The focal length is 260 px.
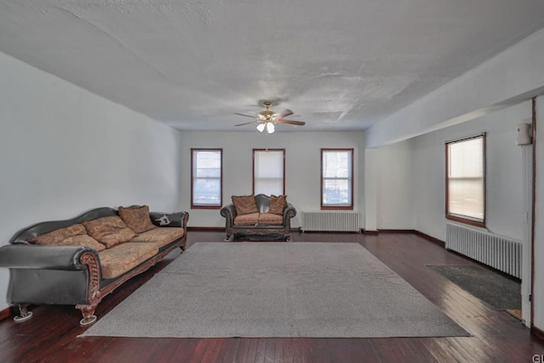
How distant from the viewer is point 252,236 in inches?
256

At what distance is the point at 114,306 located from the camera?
302 centimetres

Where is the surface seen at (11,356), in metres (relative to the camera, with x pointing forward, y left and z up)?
(2.19, 2.13, -1.43)

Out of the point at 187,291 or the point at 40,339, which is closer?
the point at 40,339

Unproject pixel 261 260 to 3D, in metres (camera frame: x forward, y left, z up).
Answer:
(4.56, 0.18, -1.37)

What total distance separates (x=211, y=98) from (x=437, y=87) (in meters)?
3.29

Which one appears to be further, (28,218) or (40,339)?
(28,218)

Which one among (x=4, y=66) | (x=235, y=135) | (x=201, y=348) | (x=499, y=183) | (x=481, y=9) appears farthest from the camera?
(x=235, y=135)

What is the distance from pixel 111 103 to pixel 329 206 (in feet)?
18.2

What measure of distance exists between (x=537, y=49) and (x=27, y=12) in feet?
13.5

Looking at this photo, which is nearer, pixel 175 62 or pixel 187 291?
pixel 175 62

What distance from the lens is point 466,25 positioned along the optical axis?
207cm

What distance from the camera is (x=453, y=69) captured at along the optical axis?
2904 millimetres

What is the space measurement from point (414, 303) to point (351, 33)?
2940 millimetres

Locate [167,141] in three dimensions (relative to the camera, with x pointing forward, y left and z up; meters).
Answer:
(6.63, 2.65, 1.01)

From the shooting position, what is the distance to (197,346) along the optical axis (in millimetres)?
2295

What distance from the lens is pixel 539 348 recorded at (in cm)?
223

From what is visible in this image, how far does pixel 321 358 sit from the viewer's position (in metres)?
2.13

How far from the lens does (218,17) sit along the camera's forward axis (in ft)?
6.57

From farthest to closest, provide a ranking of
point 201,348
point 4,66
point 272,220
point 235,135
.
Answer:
point 235,135 > point 272,220 > point 4,66 > point 201,348

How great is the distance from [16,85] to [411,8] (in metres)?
3.95

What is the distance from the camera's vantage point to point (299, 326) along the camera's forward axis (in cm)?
256

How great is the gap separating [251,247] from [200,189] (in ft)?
9.40
